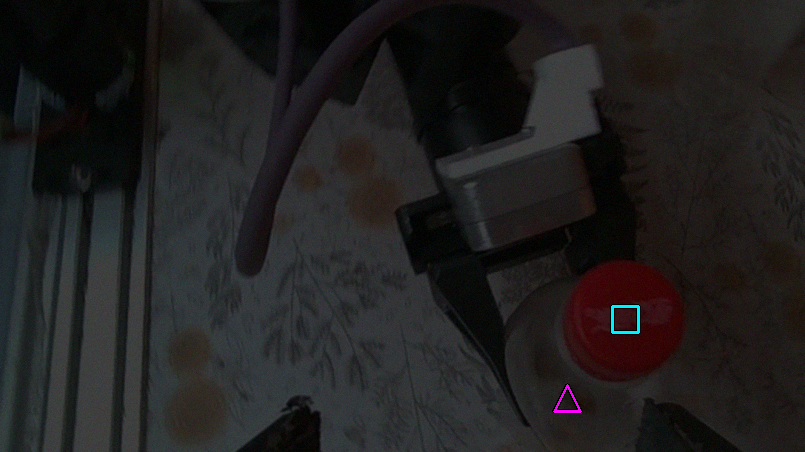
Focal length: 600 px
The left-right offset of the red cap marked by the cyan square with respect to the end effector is 3.7 centimetres to the right.
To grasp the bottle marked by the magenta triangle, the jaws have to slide right.
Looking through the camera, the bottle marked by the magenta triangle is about 22.3 centimetres away.
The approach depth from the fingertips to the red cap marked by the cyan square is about 5.3 centimetres.
